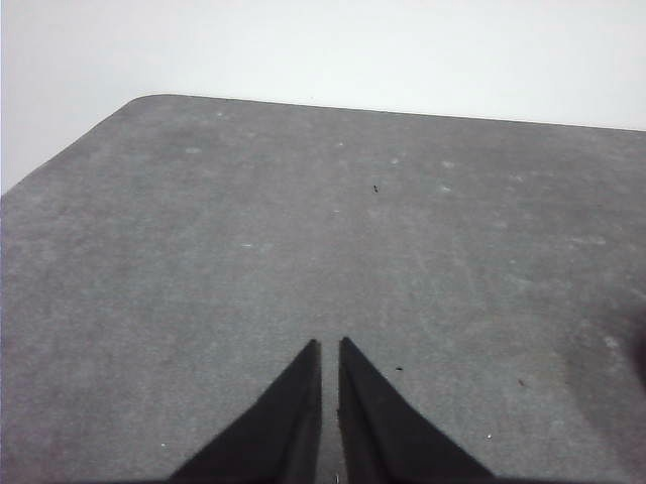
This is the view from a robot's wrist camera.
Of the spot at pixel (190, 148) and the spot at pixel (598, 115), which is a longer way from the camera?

the spot at pixel (598, 115)

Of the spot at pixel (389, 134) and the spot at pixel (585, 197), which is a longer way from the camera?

the spot at pixel (389, 134)

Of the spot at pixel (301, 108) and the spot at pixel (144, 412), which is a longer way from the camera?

the spot at pixel (301, 108)

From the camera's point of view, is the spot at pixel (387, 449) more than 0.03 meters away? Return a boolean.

true

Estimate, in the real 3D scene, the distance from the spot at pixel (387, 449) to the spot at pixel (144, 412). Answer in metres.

0.205 meters

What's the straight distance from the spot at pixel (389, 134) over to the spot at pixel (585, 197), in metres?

0.256 meters

